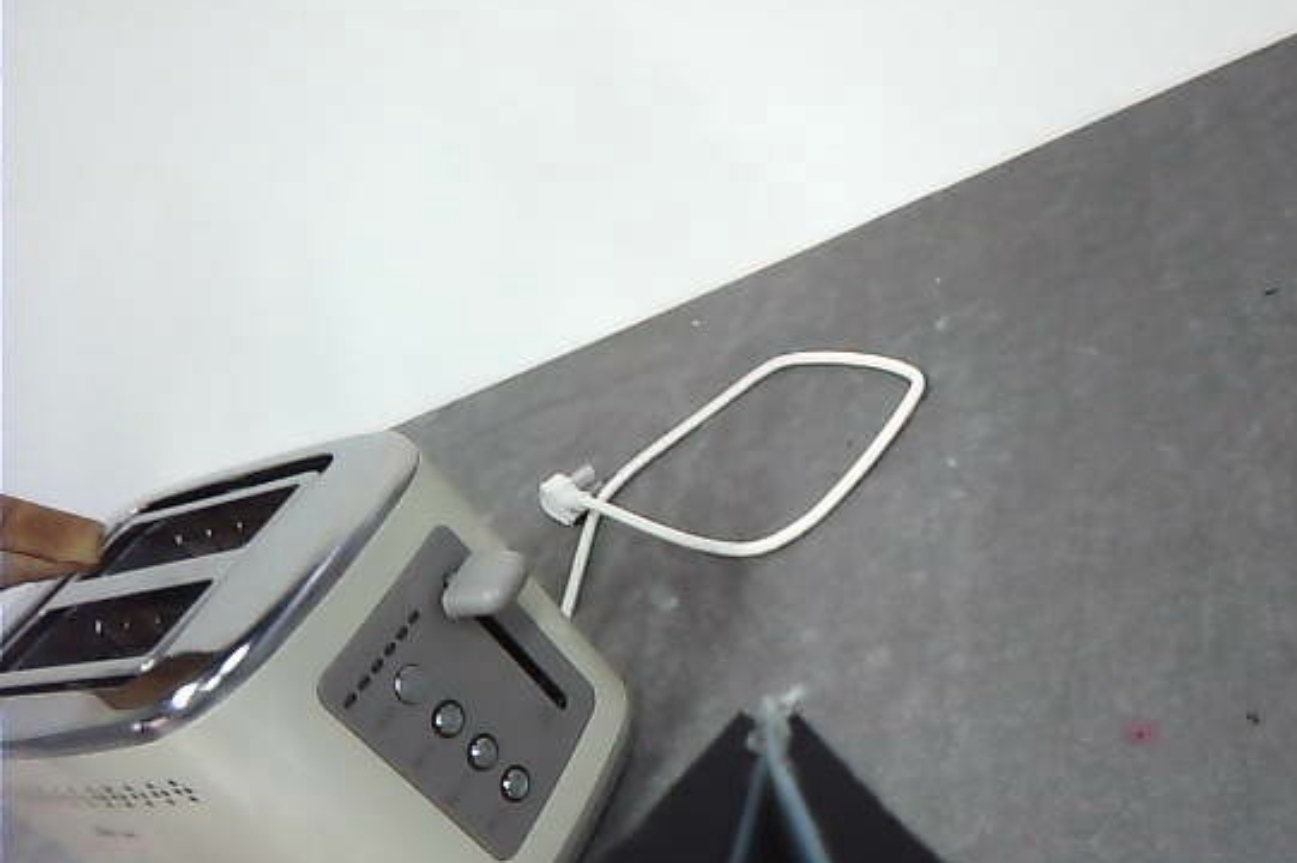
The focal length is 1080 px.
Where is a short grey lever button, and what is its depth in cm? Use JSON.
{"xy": [485, 583], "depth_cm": 38.8}
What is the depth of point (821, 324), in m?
0.72
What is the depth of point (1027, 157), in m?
0.76
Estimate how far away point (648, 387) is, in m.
0.79
